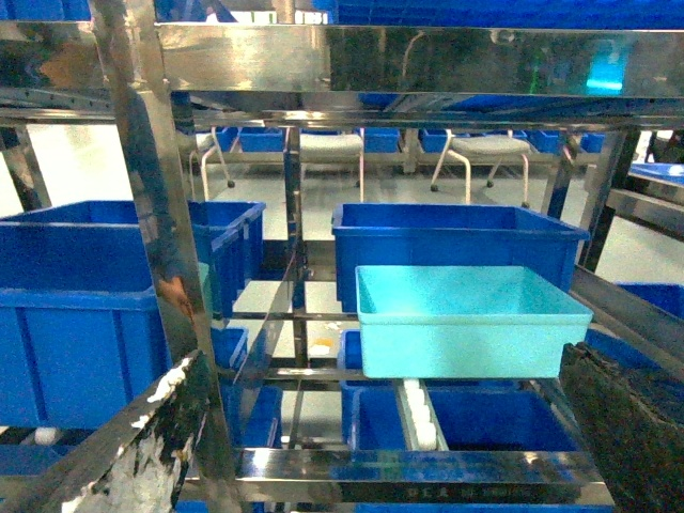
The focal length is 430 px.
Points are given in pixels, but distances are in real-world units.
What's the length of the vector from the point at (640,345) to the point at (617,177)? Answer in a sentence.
The real-world distance between the point at (640,345) and the point at (617,177) is approximately 42.4 centimetres.
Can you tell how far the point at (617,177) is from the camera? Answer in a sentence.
From the lens, the point at (617,177) is about 98.8 centimetres away.
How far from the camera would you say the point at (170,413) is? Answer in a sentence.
Measured from the camera, the point at (170,413) is 8.0 centimetres away.
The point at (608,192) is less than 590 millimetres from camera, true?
no
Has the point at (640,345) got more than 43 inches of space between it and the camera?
no
